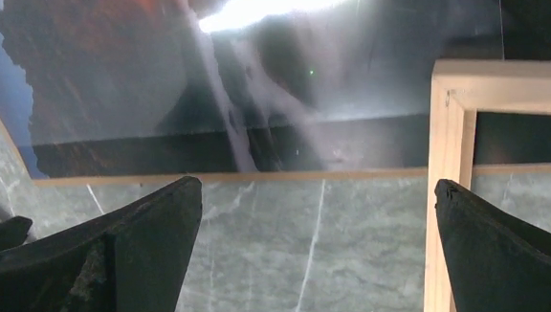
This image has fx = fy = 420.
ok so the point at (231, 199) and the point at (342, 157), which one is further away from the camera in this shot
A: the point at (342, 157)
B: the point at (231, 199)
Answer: B
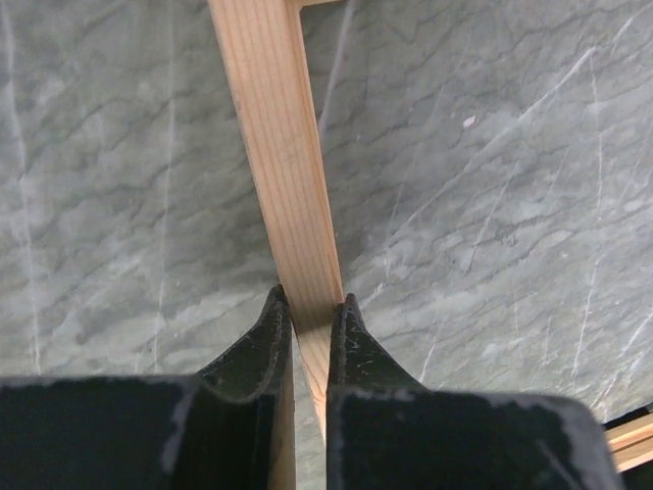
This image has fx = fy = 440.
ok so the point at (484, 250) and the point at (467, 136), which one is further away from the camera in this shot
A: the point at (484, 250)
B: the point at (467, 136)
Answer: A
